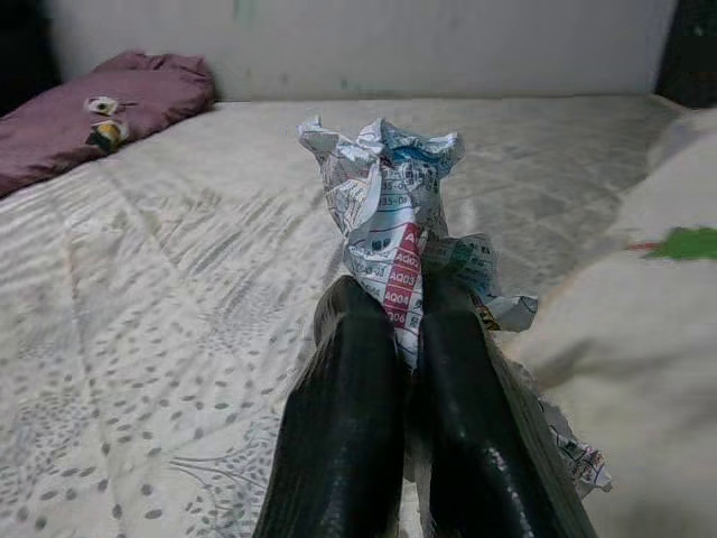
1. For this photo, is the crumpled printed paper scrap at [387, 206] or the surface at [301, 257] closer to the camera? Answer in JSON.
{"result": "crumpled printed paper scrap at [387, 206]"}
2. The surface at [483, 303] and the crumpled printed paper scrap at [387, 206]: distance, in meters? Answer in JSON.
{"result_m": 0.035}
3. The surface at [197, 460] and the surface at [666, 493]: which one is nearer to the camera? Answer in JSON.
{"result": "surface at [666, 493]"}
